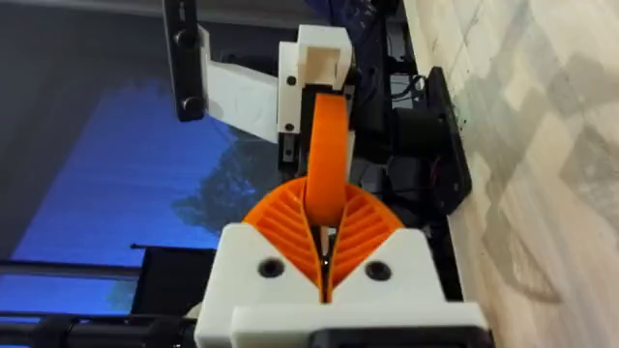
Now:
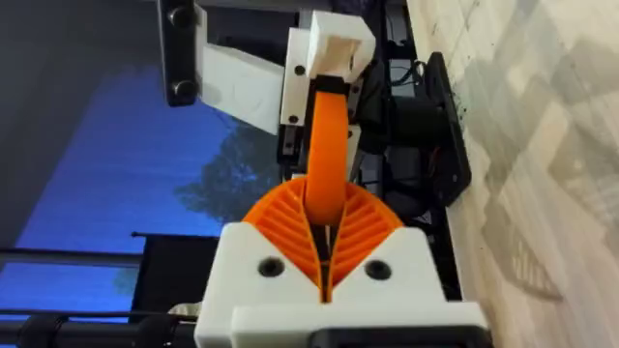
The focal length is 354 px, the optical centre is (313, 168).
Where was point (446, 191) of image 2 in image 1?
[447, 200]
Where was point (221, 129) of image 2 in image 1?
[221, 143]
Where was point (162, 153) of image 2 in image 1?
[161, 165]
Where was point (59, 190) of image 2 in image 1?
[58, 202]
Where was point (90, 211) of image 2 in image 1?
[89, 223]
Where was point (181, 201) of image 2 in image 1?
[180, 213]
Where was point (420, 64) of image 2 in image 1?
[420, 78]
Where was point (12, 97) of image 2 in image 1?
[13, 109]
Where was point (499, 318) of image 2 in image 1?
[500, 319]
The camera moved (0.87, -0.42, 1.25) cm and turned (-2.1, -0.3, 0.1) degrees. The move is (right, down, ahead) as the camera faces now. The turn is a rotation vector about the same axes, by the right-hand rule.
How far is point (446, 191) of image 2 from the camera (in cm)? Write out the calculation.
Same point in image 1: (447, 200)
Lens distortion: small
Without the rotation = (447, 200) rotated by (2.1, 0.3, -0.1) degrees = (449, 187)
Disparity in y = 187 - 191 = -4 px, too small to triangulate
Estimated depth ≈ 40.6 cm
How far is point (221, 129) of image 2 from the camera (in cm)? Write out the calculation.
Same point in image 1: (221, 143)
Lens distortion: small
Without the rotation = (221, 143) rotated by (2.1, 0.3, -0.1) degrees = (223, 130)
Disparity in x = 223 - 221 = 2 px, too small to triangulate
Estimated depth ≈ 261.0 cm
